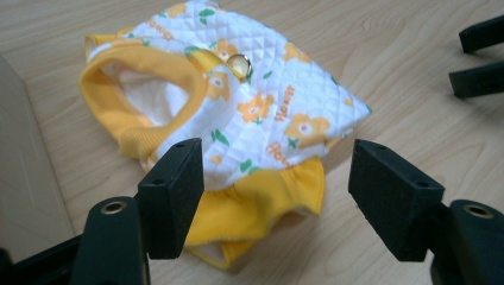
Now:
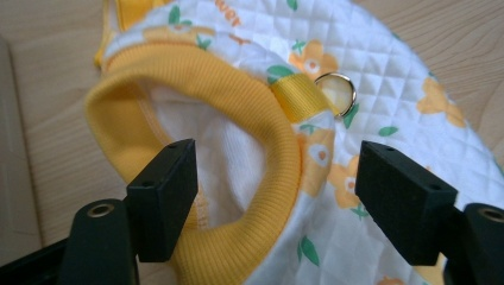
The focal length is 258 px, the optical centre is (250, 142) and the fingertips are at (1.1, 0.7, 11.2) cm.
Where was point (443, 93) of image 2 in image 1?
[297, 48]
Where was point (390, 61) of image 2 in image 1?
[265, 39]
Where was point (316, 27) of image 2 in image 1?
[220, 31]
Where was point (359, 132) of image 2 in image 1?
[254, 82]
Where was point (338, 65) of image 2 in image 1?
[237, 49]
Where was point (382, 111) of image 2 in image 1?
[264, 66]
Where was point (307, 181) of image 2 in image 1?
[209, 93]
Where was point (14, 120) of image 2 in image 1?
[32, 116]
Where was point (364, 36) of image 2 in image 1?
[247, 29]
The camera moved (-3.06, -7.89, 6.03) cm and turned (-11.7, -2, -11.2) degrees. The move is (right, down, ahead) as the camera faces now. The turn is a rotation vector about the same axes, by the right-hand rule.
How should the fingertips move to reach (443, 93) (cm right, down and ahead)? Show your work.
In image 1: (297, 48)
Lens distortion: small
Corrected for the turn = (297, 48) rotated by (11.7, 2, 11.2) degrees = (336, -5)
Disparity in x = 336 - 443 = -107 px
Pixels from centre = 336 - 250 = 86 px
Depth = (focal length * move right - pixels from centre * move ahead) / disparity = (258 * (-3.06) - 86 * 6.03) / (-107) = (-789.48 - 518.58) / (-107) = -1308.06 / (-107) = 12.2 cm
Right of the camera = (x - centre x) * depth / focal length = (443 - 250) * 12.2 / 258 = 9.1 cm
Down from the camera = (y - centre y) * depth / focal length = (93 - 142) * 12.2 / 258 = -2.3 cm
Offset = (right, down, depth) - fingertips = (9.1, -2.3, 12.2) - (1.1, 0.7, 11.2) = (8.0, -3.0, 1.0) cm
Would closing now pinch that exact spot? no
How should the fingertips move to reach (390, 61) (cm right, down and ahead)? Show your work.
In image 1: (265, 39)
Lens distortion: small
Corrected for the turn = (265, 39) rotated by (11.7, 2, 11.2) degrees = (304, -22)
Disparity in x = 304 - 390 = -86 px
Pixels from centre = 304 - 250 = 54 px
Depth = (focal length * move right - pixels from centre * move ahead) / disparity = (258 * (-3.06) - 54 * 6.03) / (-86) = (-789.48 - 325.62) / (-86) = -1115.1 / (-86) = 13.0 cm
Right of the camera = (x - centre x) * depth / focal length = (390 - 250) * 13.0 / 258 = 7.1 cm
Down from the camera = (y - centre y) * depth / focal length = (61 - 142) * 13.0 / 258 = -4.1 cm
Offset = (right, down, depth) - fingertips = (7.1, -4.1, 13.0) - (1.1, 0.7, 11.2) = (6.0, -4.8, 1.8) cm
Would closing now pinch that exact spot? no
